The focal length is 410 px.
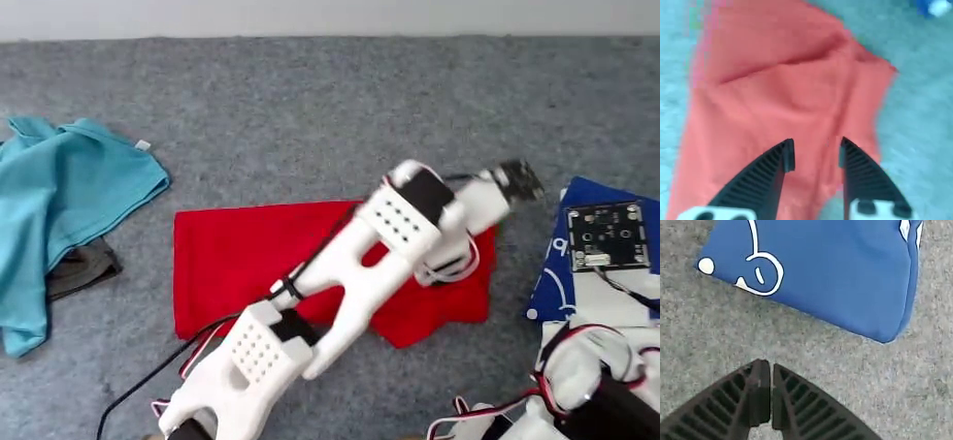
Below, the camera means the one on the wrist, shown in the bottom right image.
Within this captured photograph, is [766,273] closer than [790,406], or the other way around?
[790,406]

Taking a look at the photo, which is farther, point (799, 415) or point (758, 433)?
point (758, 433)

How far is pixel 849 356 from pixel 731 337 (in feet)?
0.312

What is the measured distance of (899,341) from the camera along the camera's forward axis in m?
0.343

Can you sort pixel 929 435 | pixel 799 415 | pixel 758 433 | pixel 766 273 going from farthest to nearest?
1. pixel 929 435
2. pixel 758 433
3. pixel 766 273
4. pixel 799 415

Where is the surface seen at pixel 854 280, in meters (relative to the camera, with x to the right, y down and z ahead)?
(0.033, -0.033, 0.276)

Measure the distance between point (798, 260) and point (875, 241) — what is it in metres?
0.057

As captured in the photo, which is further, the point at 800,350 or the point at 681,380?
the point at 800,350

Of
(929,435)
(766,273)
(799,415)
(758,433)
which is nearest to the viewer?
(799,415)

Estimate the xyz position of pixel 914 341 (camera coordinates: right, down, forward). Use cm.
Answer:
(9.1, 1.0, 35.0)

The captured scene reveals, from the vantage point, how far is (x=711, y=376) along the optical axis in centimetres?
27.9

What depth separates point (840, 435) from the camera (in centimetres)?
10.2

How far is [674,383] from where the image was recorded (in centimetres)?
26.9

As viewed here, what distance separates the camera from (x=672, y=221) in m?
0.269

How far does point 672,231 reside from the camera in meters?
0.269

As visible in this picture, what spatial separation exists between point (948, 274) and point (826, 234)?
0.484ft

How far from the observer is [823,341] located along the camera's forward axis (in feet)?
1.032

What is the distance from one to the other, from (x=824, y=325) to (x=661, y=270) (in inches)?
4.88

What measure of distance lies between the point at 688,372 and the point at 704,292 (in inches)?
2.12

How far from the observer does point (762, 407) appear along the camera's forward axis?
0.424 ft

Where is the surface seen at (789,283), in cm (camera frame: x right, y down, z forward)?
(-1.1, -3.0, 26.3)

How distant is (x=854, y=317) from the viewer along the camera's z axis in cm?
27.8
